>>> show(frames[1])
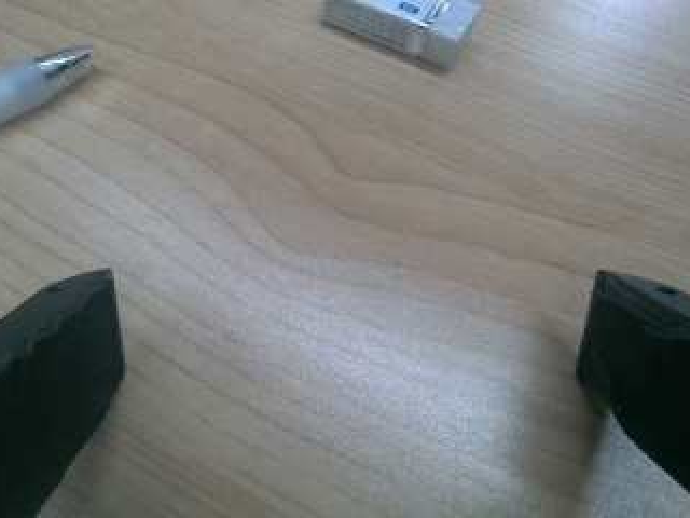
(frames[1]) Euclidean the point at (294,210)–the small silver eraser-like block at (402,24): 2.5 inches
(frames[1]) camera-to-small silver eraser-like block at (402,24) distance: 5.2 inches
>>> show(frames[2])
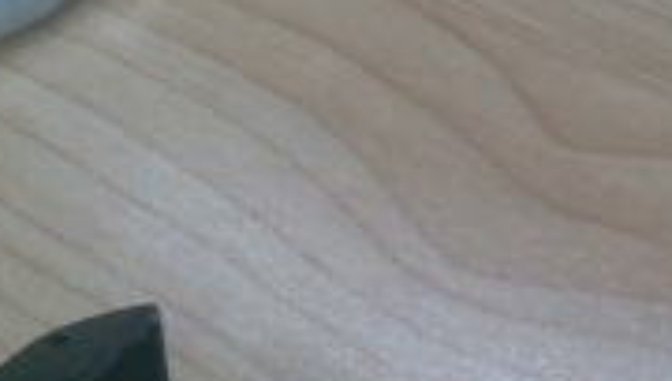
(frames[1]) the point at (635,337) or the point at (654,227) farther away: the point at (654,227)
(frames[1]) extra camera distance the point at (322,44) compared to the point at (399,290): 1.3 inches
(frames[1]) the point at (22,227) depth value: 4.2 inches
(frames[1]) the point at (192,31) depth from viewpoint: 5.5 inches
